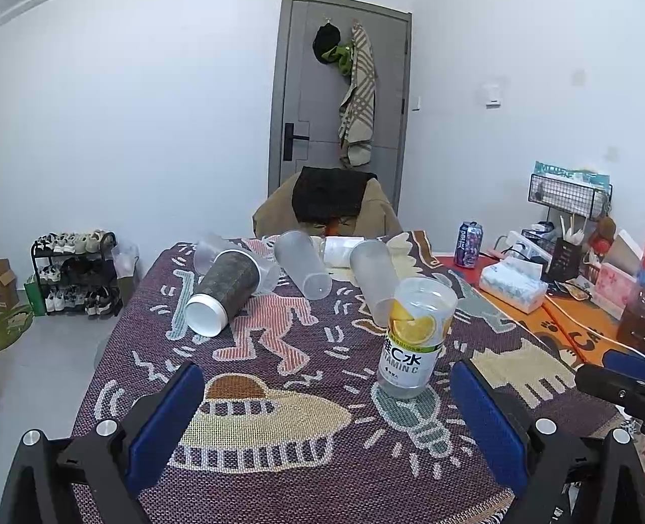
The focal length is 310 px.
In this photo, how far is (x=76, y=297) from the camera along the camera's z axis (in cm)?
158.4

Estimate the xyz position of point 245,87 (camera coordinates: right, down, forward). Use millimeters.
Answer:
(-464, -1057, 1626)

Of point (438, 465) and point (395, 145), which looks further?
point (395, 145)

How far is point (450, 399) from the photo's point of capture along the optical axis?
12.67 inches

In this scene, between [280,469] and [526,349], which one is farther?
[526,349]

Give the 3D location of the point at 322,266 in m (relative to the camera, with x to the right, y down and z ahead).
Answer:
(0.000, 0.009, 0.565)

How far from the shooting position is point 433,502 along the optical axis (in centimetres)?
19.7

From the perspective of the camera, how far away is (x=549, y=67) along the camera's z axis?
0.780 metres

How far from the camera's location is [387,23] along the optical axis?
5.350 feet

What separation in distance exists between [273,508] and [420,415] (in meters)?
0.187

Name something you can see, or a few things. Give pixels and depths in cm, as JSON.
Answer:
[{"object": "patterned cloth", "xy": [275, 482], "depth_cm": 21.7}, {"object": "shoe rack", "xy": [74, 273], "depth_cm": 153.8}, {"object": "jacket", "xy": [331, 205], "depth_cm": 121.6}]

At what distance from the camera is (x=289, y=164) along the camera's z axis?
1873 millimetres

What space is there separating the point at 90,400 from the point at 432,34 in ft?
7.256

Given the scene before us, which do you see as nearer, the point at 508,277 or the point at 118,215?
the point at 508,277

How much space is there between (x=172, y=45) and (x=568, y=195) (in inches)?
82.83

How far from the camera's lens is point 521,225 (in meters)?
1.084

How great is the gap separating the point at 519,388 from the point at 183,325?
0.493 meters

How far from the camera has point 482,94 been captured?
1.194 meters
